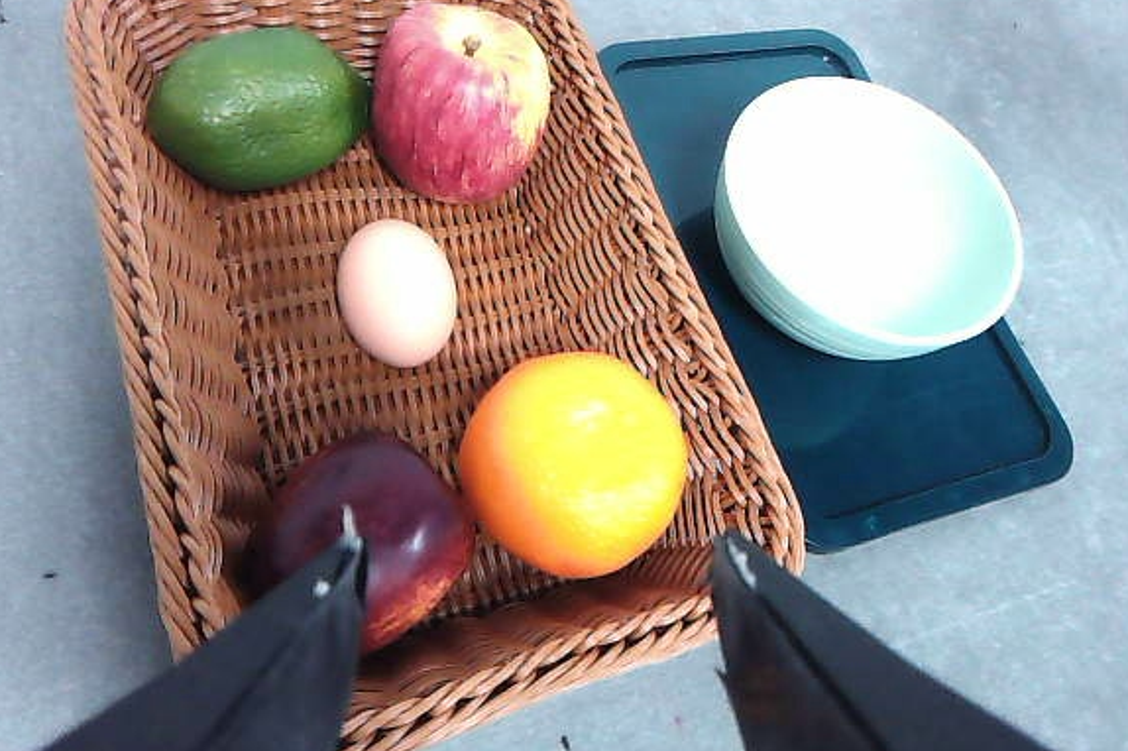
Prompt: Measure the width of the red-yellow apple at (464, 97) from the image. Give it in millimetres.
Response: ~69 millimetres

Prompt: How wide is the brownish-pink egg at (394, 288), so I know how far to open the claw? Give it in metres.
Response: ~0.043 metres

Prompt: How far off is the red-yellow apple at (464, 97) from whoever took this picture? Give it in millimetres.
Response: ~331 millimetres

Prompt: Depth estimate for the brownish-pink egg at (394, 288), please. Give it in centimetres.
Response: ~32.0 centimetres

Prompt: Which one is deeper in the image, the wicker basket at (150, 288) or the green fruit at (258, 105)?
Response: The green fruit

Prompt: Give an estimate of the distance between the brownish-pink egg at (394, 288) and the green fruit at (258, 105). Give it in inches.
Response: ~3.3 inches

